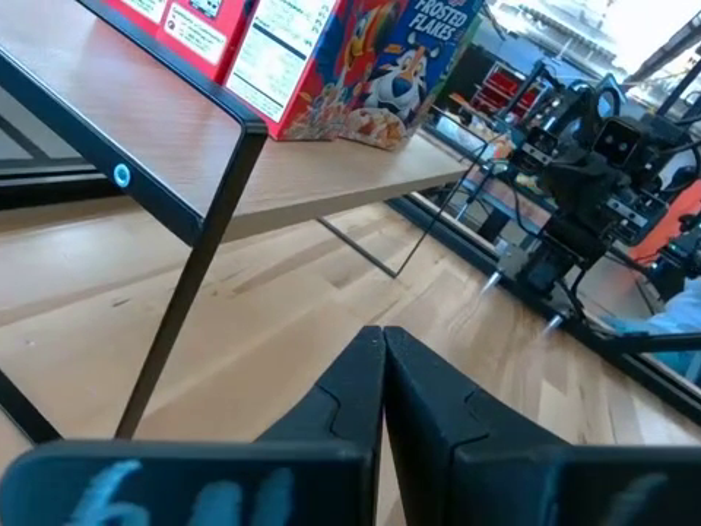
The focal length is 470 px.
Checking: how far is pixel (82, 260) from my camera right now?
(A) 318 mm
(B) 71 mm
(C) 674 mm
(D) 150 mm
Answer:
A
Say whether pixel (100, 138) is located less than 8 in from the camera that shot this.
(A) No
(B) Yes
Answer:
B
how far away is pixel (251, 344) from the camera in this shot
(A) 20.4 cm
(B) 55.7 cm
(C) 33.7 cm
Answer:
C
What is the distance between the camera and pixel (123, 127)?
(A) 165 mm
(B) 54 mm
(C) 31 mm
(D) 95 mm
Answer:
A
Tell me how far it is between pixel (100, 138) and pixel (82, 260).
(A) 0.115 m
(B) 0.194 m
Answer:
B
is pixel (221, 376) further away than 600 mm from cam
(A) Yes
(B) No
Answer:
B
